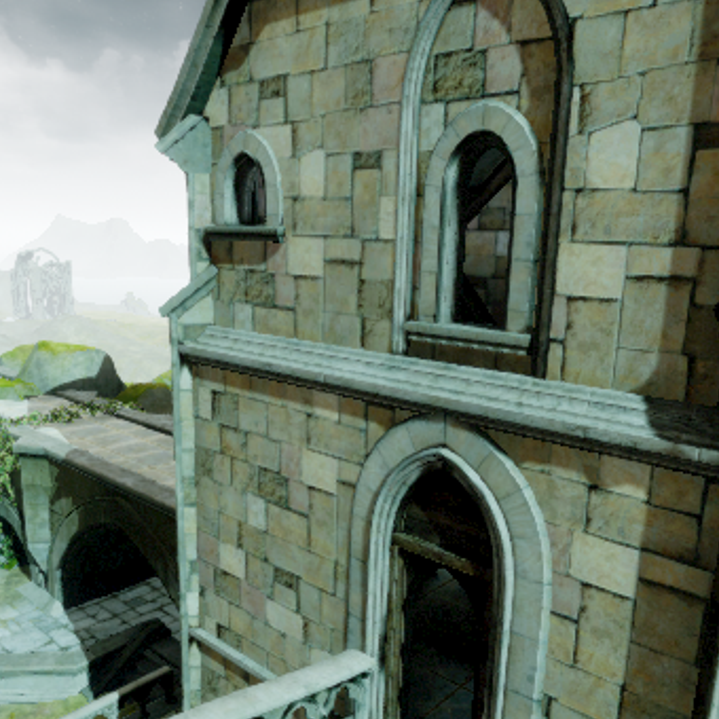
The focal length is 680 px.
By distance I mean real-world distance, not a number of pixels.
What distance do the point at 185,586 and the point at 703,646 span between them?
24.9ft

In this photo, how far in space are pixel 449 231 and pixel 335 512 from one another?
3.61 metres

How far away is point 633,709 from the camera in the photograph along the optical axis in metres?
5.85

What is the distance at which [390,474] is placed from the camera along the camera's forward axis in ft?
24.3

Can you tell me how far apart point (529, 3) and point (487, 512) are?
4.77 m

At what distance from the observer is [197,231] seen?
9624 millimetres

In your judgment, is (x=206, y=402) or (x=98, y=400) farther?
(x=98, y=400)

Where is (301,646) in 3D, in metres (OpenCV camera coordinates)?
(-0.78, 3.89, 8.92)

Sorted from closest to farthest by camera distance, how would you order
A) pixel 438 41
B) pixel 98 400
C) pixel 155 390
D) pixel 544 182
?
pixel 544 182
pixel 438 41
pixel 98 400
pixel 155 390

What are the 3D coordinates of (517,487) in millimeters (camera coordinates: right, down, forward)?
(1525, 1247, 6406)

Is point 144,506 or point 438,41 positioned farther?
point 144,506

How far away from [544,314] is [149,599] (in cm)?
1830

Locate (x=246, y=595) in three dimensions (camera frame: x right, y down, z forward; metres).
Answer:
(-1.63, 3.44, 9.64)

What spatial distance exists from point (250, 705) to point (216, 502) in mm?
3914

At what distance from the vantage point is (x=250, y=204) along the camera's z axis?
9586mm

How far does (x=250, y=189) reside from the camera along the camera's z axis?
9537 mm

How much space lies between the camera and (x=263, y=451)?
29.6ft

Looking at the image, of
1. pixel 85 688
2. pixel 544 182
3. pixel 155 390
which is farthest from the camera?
pixel 155 390

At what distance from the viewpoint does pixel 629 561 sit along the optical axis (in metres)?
5.77

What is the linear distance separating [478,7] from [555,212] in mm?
2158

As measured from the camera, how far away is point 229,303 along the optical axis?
9534mm

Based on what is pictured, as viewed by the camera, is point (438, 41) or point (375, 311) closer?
point (438, 41)

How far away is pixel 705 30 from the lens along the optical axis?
527 cm
